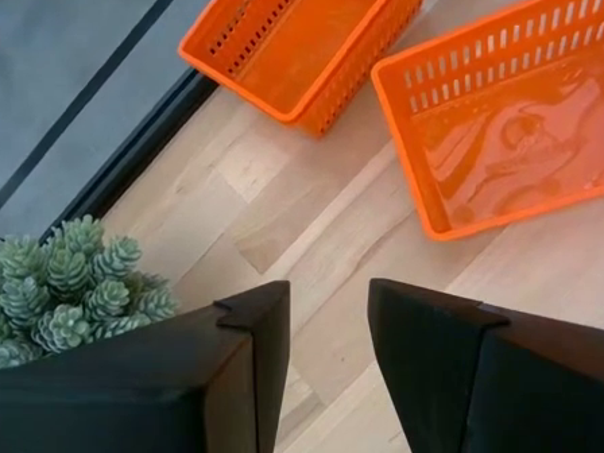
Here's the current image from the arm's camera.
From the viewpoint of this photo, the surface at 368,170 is 11 inches away.
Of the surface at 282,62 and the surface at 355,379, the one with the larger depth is the surface at 282,62.
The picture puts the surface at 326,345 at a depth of 11 inches.
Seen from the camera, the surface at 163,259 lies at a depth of 13 inches.
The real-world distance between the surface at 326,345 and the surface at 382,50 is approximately 8 inches.
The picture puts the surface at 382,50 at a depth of 12 inches.
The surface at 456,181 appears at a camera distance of 11 inches.
